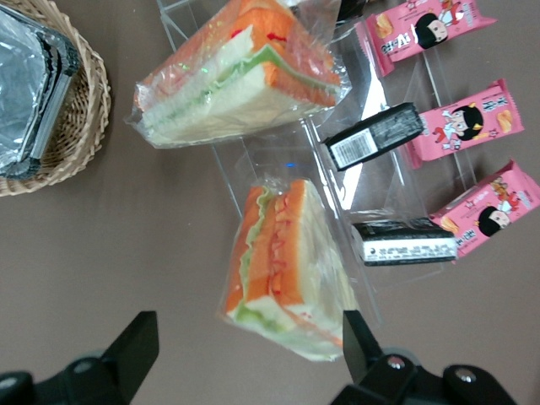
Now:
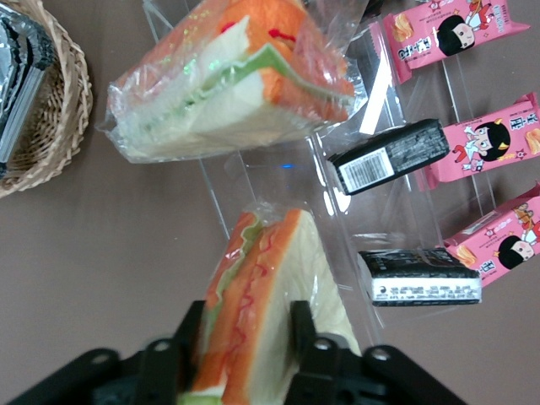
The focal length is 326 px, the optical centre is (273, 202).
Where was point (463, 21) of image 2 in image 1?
[437, 18]
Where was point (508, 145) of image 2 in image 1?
[481, 125]
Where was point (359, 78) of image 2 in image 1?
[343, 70]
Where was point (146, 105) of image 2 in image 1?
[171, 97]
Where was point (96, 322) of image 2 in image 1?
[119, 304]
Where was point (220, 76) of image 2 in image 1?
[233, 69]
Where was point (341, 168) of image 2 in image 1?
[332, 147]
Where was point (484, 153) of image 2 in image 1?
[461, 134]
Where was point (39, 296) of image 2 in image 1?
[67, 282]
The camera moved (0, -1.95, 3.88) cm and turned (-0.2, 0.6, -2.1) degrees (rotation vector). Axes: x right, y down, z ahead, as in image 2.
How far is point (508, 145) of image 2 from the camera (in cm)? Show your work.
In image 1: (481, 125)
Lens distortion: small
Corrected for the turn = (481, 125) rotated by (0.2, -0.6, 2.1) degrees = (479, 132)
Shift in x = 479 - 508 = -29 px
Pixels from centre = 479 - 273 = 206 px
Depth = (focal length * move right - pixels from centre * move ahead) / shift = (326 * 0 - 206 * 3.88) / (-29) = (0 - 799.28) / (-29) = -799.28 / (-29) = 27.6 cm
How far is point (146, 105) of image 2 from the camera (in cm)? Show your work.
In image 1: (171, 97)
Lens distortion: small
Corrected for the turn = (171, 97) rotated by (0.2, -0.6, 2.1) degrees = (171, 92)
Shift in x = 171 - 146 = 25 px
Pixels from centre = 171 - 273 = -102 px
Depth = (focal length * move right - pixels from centre * move ahead) / shift = (326 * 0 - (-102) * 3.88) / 25 = (0 - (-395.76)) / 25 = 395.76 / 25 = 15.8 cm
